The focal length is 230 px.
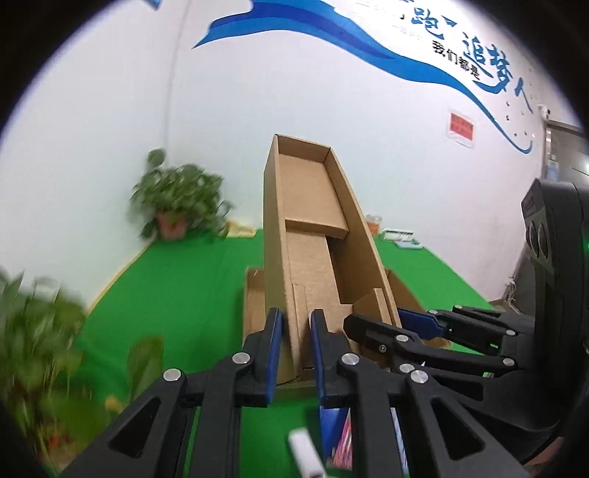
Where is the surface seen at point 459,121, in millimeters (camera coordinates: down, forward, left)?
(-750, 872, -939)

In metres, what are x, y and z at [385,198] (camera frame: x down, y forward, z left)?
(-0.270, 1.042, -0.445)

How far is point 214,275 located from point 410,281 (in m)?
0.645

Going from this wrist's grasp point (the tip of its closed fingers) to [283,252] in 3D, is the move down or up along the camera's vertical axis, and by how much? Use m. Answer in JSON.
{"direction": "up", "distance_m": 0.035}

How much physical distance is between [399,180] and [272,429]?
3.663 ft

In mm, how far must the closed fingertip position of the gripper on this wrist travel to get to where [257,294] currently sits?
402

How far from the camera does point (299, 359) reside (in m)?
0.107

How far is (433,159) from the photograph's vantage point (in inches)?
37.97

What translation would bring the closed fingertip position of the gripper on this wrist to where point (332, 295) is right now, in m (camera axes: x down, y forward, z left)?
(-0.001, 0.043, -0.030)

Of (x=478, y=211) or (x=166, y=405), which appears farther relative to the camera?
(x=478, y=211)

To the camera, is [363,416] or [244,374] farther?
[244,374]

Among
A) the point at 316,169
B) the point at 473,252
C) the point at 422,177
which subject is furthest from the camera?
the point at 473,252

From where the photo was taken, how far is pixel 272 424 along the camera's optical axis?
275 millimetres

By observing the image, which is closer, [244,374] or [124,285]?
[244,374]

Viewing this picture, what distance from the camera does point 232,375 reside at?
0.066 metres

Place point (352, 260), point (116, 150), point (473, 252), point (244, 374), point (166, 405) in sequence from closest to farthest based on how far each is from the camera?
point (166, 405) < point (244, 374) < point (352, 260) < point (116, 150) < point (473, 252)

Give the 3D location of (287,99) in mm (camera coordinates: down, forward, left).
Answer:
(-654, 808, 33)

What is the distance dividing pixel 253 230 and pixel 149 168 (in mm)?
557

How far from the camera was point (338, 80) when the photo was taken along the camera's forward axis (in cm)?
78.1

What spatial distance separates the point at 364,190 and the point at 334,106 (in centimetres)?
41.9

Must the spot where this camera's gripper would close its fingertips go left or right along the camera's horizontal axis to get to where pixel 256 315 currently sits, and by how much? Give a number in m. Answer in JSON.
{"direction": "left", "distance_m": 0.080}

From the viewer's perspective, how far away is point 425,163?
97.2 cm

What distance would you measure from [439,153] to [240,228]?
1109 mm

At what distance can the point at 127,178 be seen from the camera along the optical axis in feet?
2.111

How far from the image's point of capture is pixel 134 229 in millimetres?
738

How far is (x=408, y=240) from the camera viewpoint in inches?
41.13

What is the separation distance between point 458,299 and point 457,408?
2.464 ft
